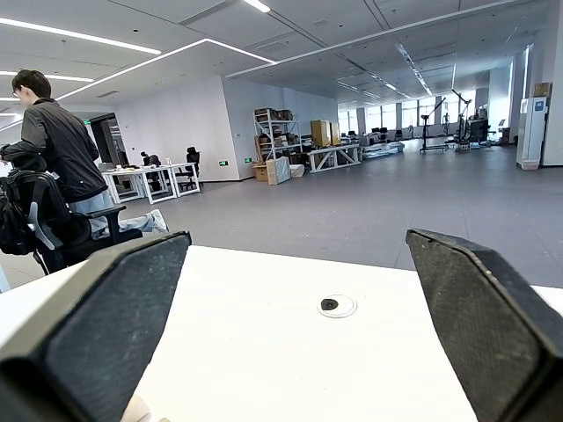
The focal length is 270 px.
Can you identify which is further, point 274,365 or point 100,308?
point 274,365

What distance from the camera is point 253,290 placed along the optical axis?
18.83 inches

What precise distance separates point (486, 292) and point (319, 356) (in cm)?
29.5

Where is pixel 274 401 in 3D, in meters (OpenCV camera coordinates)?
(-0.018, 0.181, 0.272)

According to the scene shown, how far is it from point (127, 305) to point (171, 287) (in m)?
0.020

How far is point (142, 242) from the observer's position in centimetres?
7.7

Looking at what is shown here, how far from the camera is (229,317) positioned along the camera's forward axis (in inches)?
16.24

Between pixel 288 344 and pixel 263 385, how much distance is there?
0.063m

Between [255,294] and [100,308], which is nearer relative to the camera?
[100,308]

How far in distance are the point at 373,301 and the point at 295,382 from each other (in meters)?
0.176

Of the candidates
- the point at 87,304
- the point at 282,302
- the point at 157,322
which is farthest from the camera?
the point at 282,302

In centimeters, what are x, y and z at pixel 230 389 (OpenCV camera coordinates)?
(-6.6, 18.1, 29.1)

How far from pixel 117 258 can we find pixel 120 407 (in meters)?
0.036

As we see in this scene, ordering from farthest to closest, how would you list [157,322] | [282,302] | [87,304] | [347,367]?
1. [282,302]
2. [347,367]
3. [157,322]
4. [87,304]

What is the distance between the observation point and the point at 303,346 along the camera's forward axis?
1.106 feet

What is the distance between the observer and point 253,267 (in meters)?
0.562

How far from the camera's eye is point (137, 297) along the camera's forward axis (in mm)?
72

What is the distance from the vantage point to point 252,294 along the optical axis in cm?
46.7

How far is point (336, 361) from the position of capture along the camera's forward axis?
0.310 metres

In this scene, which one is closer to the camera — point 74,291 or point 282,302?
point 74,291

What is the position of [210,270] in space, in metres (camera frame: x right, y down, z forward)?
(-0.175, 0.101, 0.579)

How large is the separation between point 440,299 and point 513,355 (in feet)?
0.083

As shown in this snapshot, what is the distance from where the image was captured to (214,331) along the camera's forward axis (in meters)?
0.388
